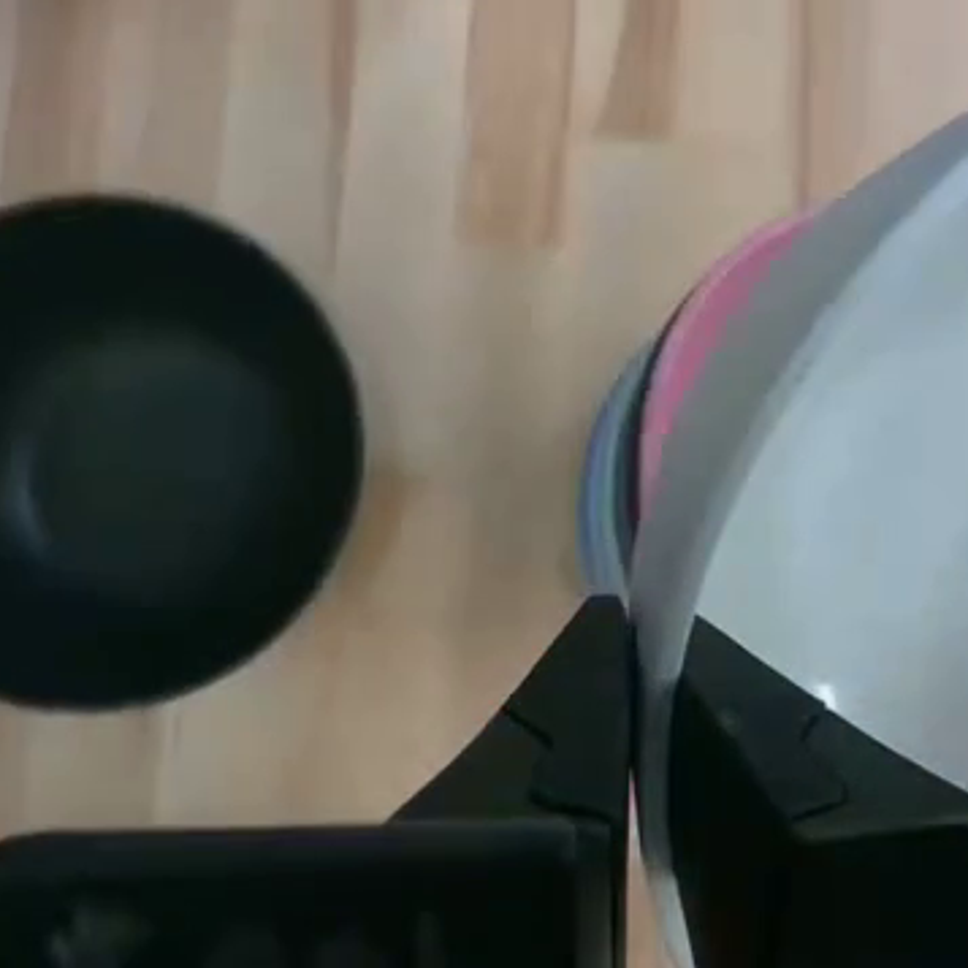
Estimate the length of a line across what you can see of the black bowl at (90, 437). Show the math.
Actual size ≈ 14.7 cm
Edges: (88, 199), (88, 706)
Size in pixels = 706 - 199 = 507 px
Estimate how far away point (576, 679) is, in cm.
8.0
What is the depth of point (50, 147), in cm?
32.5
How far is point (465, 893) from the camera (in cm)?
3.5
